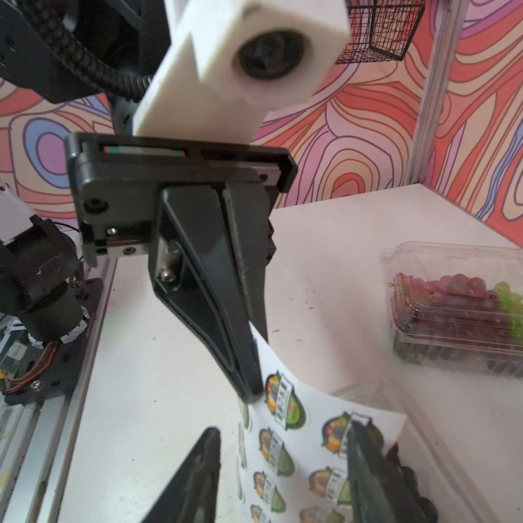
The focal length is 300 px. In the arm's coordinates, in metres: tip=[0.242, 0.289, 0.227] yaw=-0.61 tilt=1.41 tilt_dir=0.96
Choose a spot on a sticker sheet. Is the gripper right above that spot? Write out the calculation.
Sticker sheet: pixel (293, 465)
Spot straight below the gripper: (285, 489)
Error right in the picture ≈ 0.002 m
Error up in the picture ≈ 0.004 m
Picture right, in the arm's axes = (cos(yaw), sin(yaw)) = (cos(-0.61), sin(-0.61)) = (0.820, -0.573)
Picture up, in the arm's axes = (-sin(yaw), cos(yaw)) = (0.573, 0.820)
Move = error right × picture right + error up × picture up = 0.002 × (0.820, -0.573) + 0.004 × (0.573, 0.820) = (0.004, 0.002) m
New position = tip + move = (0.242, 0.289) + (0.004, 0.002) = (0.246, 0.291) m
Length of the move = √(0.004² + 0.002²) = 0.004 m
Lined up (within 0.02 m)? 0.004 < 0.02, so yes
